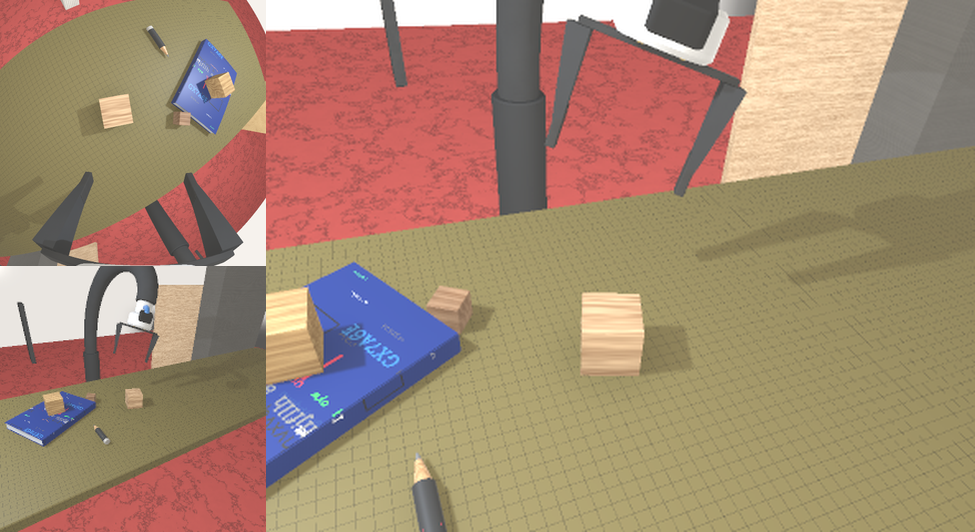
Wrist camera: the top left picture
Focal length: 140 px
the marker seen at (157, 39) camera distance - 10.1 inches
the surface at (94, 142) camera distance - 10.8 inches
the block seen at (116, 111) camera distance - 8.9 inches
